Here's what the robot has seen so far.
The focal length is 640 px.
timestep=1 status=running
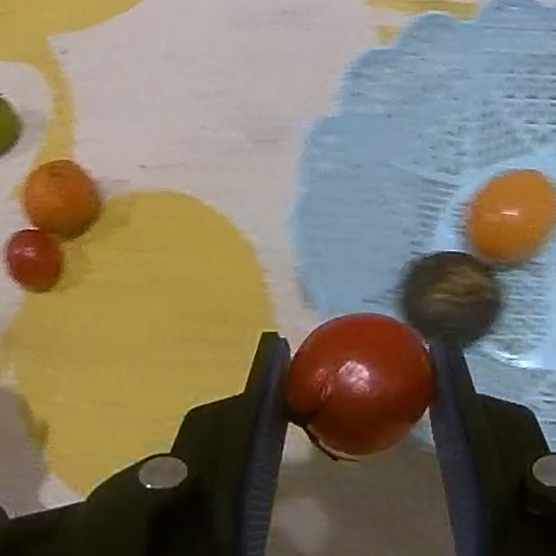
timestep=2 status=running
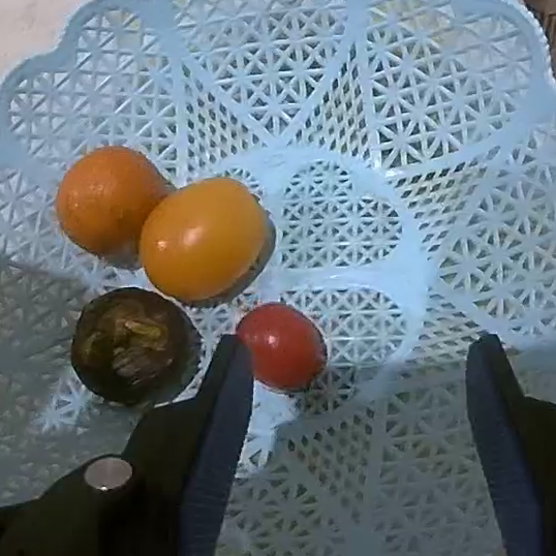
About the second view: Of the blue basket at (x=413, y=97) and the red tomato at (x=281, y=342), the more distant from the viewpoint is the blue basket.
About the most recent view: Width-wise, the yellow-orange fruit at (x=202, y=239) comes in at 0.044 m.
